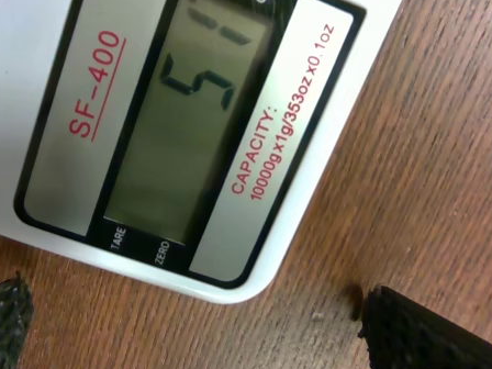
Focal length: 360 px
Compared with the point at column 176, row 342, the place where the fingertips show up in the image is higher.
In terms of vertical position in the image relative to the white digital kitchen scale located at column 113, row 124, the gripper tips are further down.
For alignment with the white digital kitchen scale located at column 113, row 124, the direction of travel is left.
